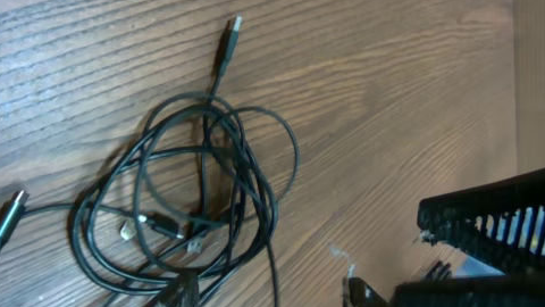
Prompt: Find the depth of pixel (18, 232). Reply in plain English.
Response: From the lens, pixel (18, 232) is about 21.9 cm away.

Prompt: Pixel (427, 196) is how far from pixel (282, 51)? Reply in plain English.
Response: The segment joining pixel (282, 51) and pixel (427, 196) has a length of 35.1 cm.

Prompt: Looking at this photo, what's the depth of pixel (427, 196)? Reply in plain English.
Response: Measured from the camera, pixel (427, 196) is 56.0 cm away.

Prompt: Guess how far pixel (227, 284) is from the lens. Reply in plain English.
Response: The distance from the camera to pixel (227, 284) is 32.4 cm.

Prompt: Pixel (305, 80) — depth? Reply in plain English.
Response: From the lens, pixel (305, 80) is about 36.9 cm away.

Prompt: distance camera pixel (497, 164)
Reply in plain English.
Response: Pixel (497, 164) is at a depth of 75.2 cm.

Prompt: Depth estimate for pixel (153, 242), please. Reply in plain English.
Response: From the viewpoint of this photo, pixel (153, 242) is 27.6 cm away.

